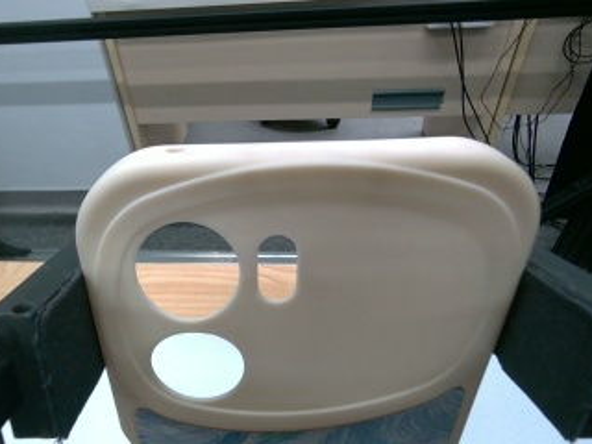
Q: How far apart, point to point, are the spot at (589,28) and the spot at (28,317)?
A: 268.8 centimetres B: 490.8 centimetres C: 80.7 centimetres D: 147.3 centimetres
A: D
Q: distance from camera to the spot at (587,209)?
A: 233.8 centimetres B: 112.2 centimetres
A: B
Q: How far away does the spot at (589,28) sit from the point where this was shot?
A: 689.9 centimetres B: 209.3 centimetres C: 115.3 centimetres D: 380.0 centimetres
A: C
Q: From where this photo was taken, how far away is the spot at (28,317)?
A: 12.7 centimetres B: 5.9 centimetres C: 2.7 centimetres D: 1.3 centimetres
A: B
Q: What's the distance to the spot at (60,293) from the camera position?
A: 3.0 centimetres B: 6.6 centimetres
A: B
